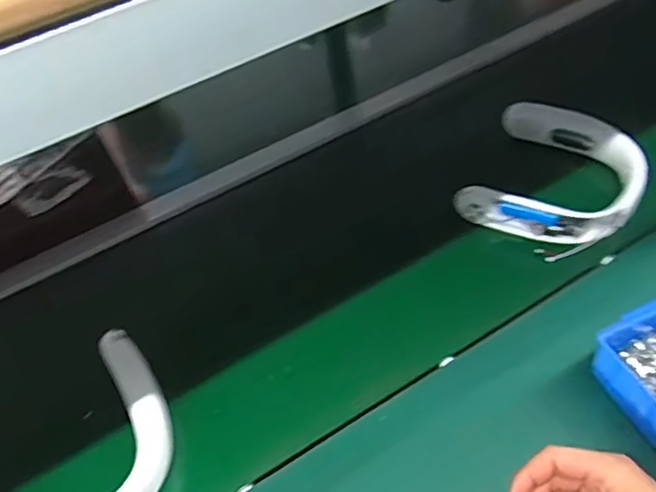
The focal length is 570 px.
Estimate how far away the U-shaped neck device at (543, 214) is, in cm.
74.3
